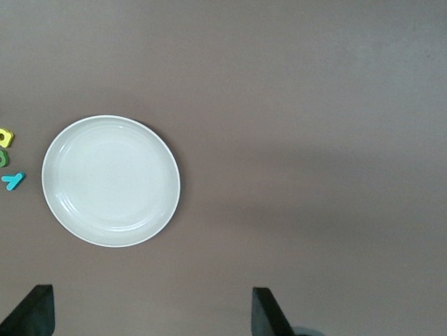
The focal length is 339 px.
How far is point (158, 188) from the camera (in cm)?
50.3
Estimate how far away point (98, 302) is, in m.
0.570
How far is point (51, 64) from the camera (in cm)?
46.1
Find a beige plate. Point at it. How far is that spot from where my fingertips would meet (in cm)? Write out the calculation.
Where the fingertips would meet: at (156, 294), depth: about 16.4 cm
Beige plate: at (110, 180), depth: about 50.3 cm
Ahead = object depth - fingertip depth = 50.3 - 16.4 = 33.9 cm
Right of the fingertips: about -9.0 cm
Down from the fingertips: about -4.6 cm
Straight-line distance = sqrt(ahead^2 + right^2 + down^2) = sqrt(33.9^2 + (-9.0)^2 + (-4.6)^2) = 35.4 cm
